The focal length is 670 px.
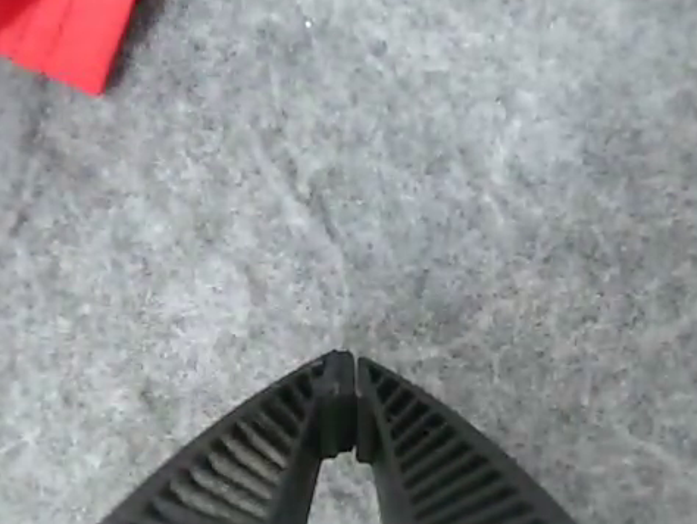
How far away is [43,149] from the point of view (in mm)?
158

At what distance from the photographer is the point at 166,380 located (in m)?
0.148

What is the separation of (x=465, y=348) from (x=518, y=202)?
0.032m

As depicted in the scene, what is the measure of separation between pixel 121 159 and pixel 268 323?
0.050 m

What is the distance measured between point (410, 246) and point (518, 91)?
39 mm

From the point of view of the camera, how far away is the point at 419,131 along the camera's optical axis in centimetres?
14.0

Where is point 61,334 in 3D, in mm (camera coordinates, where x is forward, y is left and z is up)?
(154, 64, -16)

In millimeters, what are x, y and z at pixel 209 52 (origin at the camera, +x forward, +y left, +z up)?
(151, 31, 47)

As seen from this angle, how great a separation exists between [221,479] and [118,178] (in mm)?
83

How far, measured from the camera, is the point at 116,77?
15.5cm

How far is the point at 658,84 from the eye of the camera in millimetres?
131

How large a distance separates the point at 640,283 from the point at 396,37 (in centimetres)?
7.2

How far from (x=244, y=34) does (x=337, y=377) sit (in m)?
0.079

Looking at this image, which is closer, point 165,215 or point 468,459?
point 468,459

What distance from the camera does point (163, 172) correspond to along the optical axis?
15.2cm

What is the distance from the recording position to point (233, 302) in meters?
0.146

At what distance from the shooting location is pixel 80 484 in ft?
0.494

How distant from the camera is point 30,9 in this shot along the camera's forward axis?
0.152m

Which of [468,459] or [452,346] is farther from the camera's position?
[452,346]

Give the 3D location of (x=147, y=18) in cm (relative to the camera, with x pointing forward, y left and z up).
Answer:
(15.5, 4.5, 5.5)
